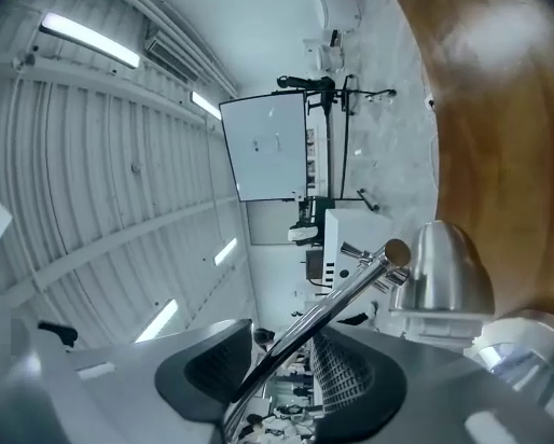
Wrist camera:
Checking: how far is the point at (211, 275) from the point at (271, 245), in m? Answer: 1.813 metres
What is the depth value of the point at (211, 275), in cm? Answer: 315.2 centimetres
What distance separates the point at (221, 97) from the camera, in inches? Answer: 126.6 inches
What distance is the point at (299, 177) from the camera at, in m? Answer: 1.766 metres
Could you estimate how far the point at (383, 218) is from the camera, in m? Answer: 1.417 metres
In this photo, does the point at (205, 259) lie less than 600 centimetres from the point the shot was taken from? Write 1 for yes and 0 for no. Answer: 1
